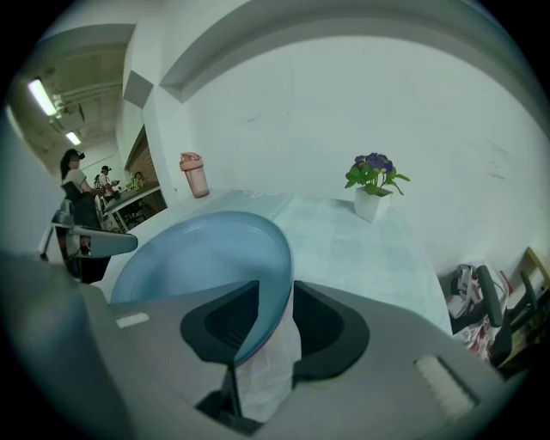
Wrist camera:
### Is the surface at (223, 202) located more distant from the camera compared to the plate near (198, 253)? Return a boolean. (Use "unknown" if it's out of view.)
true

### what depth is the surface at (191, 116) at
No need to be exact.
About 60 centimeters from the camera.

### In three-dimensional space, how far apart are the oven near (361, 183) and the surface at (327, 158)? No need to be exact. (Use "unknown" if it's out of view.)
unknown

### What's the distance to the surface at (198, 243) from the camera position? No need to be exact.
The surface at (198, 243) sits about 20 centimeters away.

